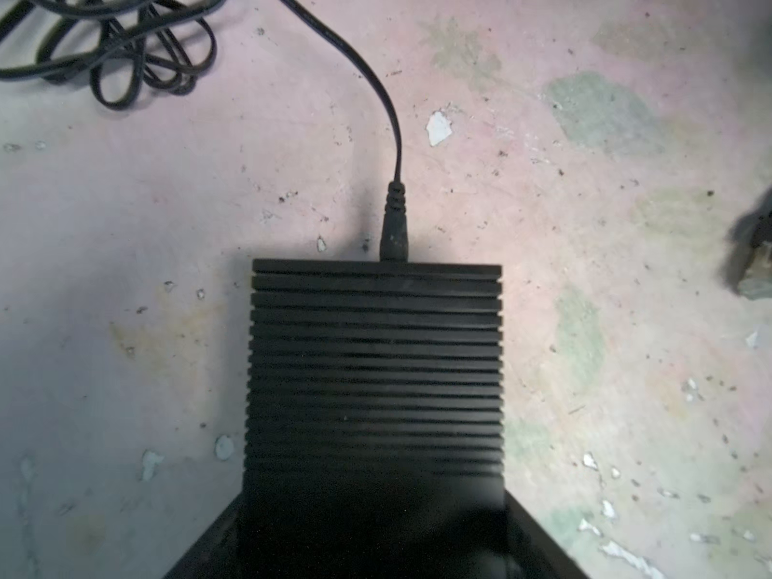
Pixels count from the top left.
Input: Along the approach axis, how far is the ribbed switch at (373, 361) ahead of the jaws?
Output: ~0.7 centimetres
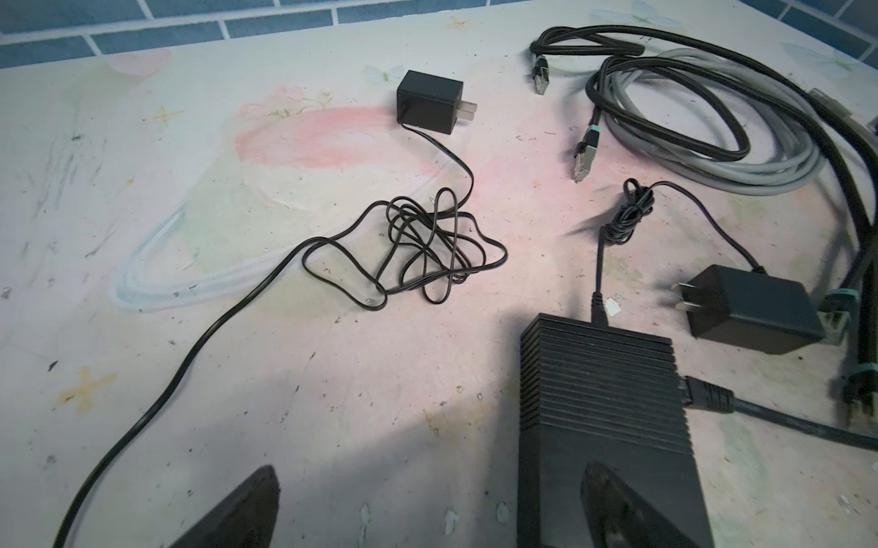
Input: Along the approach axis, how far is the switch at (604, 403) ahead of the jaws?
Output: ~4.0 centimetres
